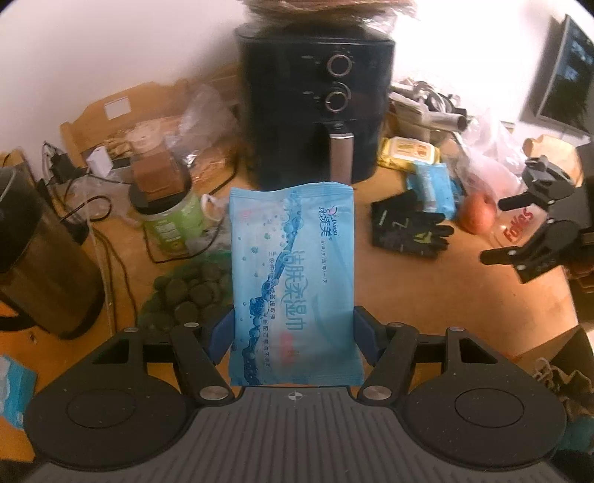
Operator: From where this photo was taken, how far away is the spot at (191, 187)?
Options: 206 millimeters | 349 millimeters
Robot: 349 millimeters
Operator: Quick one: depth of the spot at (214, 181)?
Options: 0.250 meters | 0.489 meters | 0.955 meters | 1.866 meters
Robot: 0.489 meters
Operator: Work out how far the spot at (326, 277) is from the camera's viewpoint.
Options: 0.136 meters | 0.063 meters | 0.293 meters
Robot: 0.136 meters
